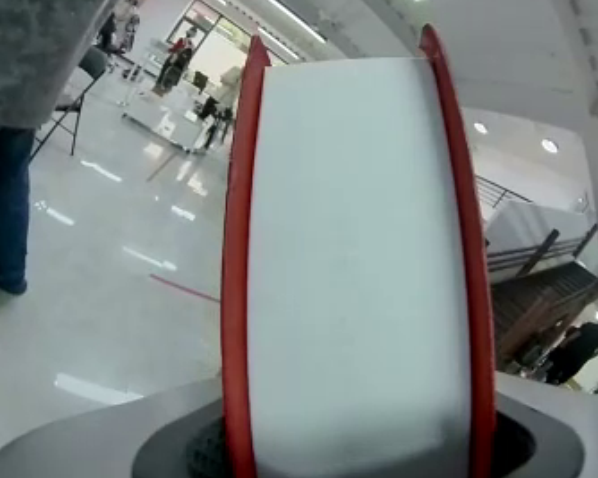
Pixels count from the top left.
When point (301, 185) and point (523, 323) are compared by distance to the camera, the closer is point (301, 185).
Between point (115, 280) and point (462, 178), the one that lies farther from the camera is point (115, 280).
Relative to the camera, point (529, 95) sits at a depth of 1.8 m.
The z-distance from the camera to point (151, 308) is 1.4 m.
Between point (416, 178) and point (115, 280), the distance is 1.6 m.
